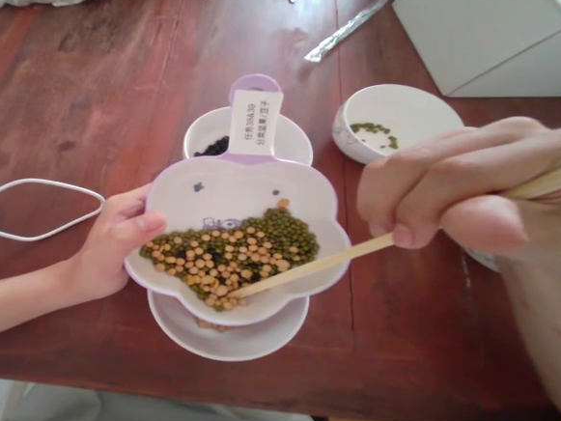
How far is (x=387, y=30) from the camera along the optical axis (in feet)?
1.557

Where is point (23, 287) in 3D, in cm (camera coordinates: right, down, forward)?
(-18.0, 7.8, 18.5)

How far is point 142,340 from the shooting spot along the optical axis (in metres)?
0.258

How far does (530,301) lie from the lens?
0.881 ft

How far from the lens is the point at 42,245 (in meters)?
0.235

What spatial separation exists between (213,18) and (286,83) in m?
0.166

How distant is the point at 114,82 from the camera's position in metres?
0.301

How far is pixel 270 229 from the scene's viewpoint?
24.1cm

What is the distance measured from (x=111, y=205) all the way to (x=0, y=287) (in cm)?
11.4

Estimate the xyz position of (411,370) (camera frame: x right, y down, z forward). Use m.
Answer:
(0.100, 0.178, 0.342)

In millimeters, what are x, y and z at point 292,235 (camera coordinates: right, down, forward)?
(7, 24, 248)

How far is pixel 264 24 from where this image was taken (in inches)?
16.01

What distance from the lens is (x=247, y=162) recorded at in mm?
189

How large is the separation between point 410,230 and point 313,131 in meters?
0.270

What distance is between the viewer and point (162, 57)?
33.6 cm

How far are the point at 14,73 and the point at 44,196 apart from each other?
0.685ft
